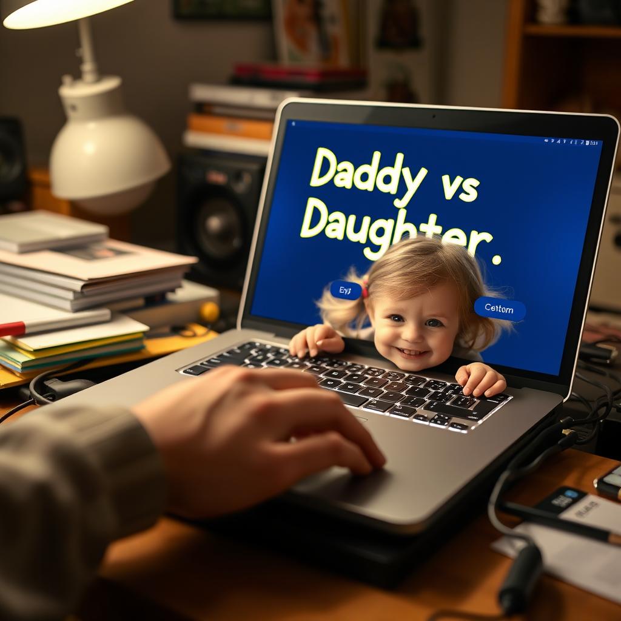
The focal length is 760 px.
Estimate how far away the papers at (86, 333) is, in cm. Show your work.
Endpoints: (19, 347), (144, 323)
True size: about 14.2 cm
Size in pixels = sqrt((144 - 19)^2 + (347 - 323)^2) = 127 px
Depth = focal length * true size / size in pixels = 760 * 14.2 / 127 = 85.0 cm
